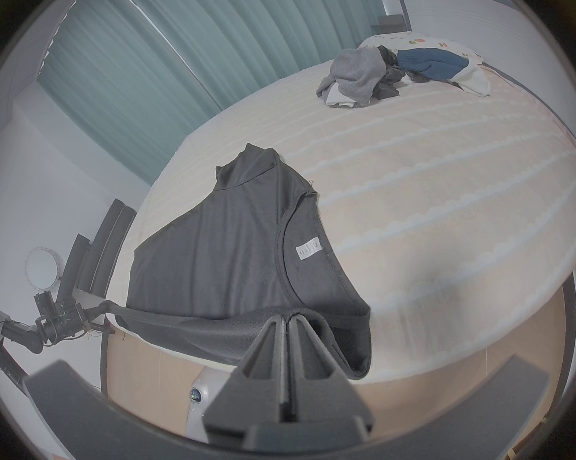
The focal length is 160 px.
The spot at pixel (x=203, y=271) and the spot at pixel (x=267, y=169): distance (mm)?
Around 235mm

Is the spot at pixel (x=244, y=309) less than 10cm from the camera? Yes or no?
No

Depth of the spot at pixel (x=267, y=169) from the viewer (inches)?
Around 12.8in

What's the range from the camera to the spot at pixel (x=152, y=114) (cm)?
Around 115.9cm

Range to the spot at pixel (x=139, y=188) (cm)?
Around 182.8cm

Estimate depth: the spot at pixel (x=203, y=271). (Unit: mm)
Around 264mm

